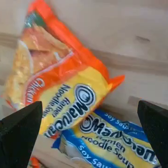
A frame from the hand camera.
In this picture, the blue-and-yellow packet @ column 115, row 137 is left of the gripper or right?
right

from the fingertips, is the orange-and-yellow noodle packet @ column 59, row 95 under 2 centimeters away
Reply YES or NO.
NO

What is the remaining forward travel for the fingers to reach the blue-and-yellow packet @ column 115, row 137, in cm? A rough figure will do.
4 centimeters

